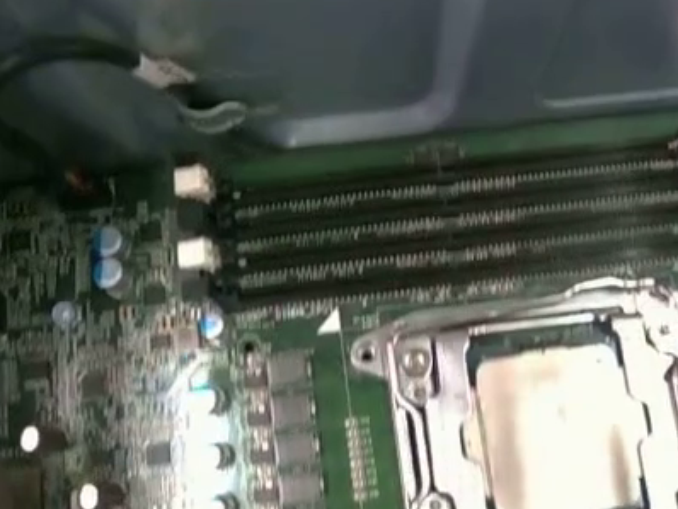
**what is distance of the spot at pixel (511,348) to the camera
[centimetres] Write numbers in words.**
Eighteen centimetres

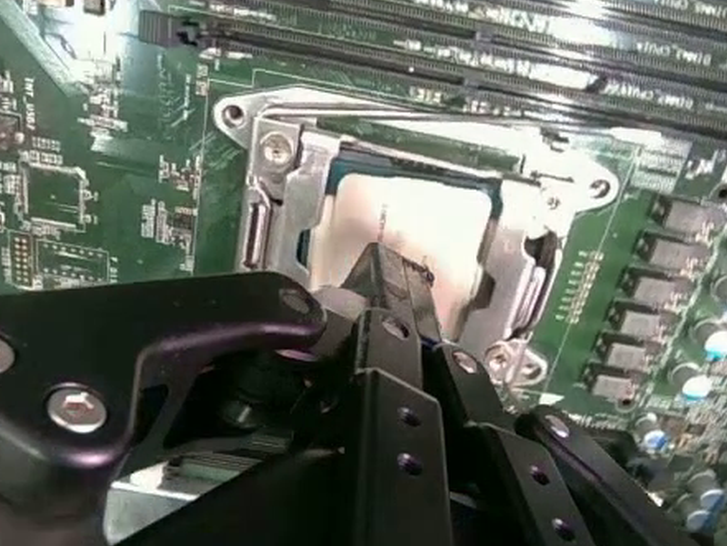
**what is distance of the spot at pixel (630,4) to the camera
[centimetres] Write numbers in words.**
Fifteen centimetres

